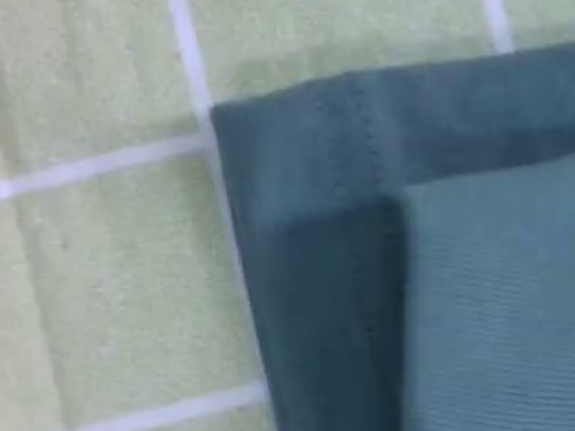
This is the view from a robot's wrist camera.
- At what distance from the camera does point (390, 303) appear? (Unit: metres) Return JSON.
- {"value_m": 0.187}
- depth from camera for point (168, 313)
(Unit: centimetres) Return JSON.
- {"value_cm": 19.5}
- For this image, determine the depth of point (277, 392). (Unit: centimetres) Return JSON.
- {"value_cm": 18.9}
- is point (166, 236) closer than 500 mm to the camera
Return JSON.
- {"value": true}
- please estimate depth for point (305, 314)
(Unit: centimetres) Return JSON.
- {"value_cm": 18.9}
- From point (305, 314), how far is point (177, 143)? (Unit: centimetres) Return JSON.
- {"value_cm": 3.3}
